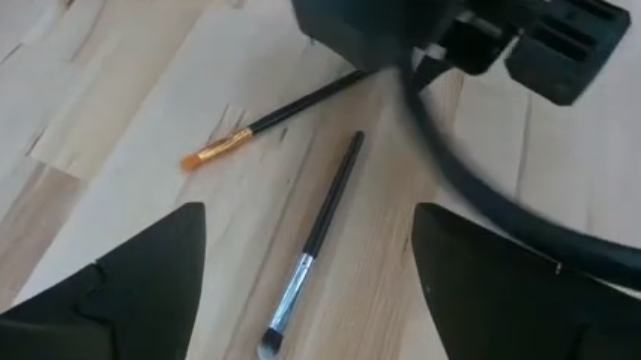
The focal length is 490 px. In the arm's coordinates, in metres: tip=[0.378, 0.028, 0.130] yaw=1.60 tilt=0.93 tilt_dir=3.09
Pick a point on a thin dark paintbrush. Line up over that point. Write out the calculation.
Thin dark paintbrush: pixel (273, 336)
Where the gripper would land: (267, 342)
Offset right in the image: about 0.003 m
Offset up in the image: about 0.002 m
Image right, in the arm's axes = (cos(yaw), sin(yaw)) = (cos(1.60), sin(1.60)) = (-0.029, 1.000)
Image up, in the arm's axes = (-sin(yaw), cos(yaw)) = (-1.000, -0.029)
Move = offset right * image right + offset up * image up = 0.003 * (-0.029, 1.000) + 0.002 * (-1.000, -0.029) = (-0.002, 0.003) m
Goal = tip + move = (0.378, 0.028) + (-0.002, 0.003) = (0.376, 0.031) m
Distance to move = sqrt((-0.002)^2 + 0.003^2) = 0.004 m
Already lined up (within 0.02 m)? 0.004 < 0.02, so yes
